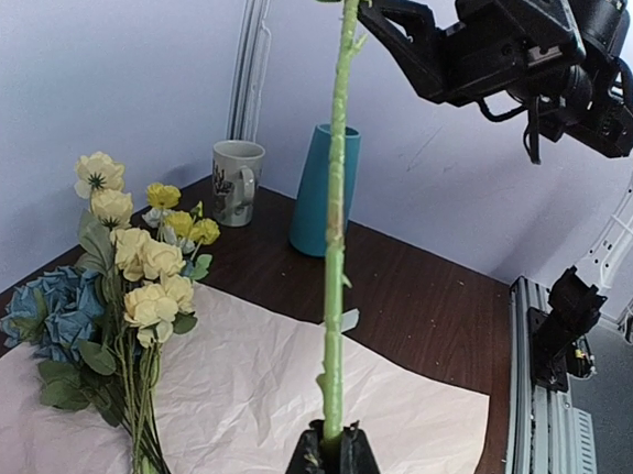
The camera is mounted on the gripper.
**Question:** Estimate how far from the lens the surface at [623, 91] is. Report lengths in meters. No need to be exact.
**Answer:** The distance from the camera to the surface at [623, 91] is 0.23 m.

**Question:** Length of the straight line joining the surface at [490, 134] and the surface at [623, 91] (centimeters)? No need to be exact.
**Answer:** A straight line from the surface at [490, 134] to the surface at [623, 91] would be 42 cm long.

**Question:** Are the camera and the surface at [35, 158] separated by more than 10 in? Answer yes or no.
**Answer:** yes

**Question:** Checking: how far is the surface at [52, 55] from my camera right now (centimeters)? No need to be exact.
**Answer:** In this image, the depth of the surface at [52, 55] is roughly 37 cm.

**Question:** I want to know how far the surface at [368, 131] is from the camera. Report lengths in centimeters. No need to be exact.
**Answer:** In camera coordinates, the surface at [368, 131] has a depth of 74 cm.

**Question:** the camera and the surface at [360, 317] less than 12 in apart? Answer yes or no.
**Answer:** no

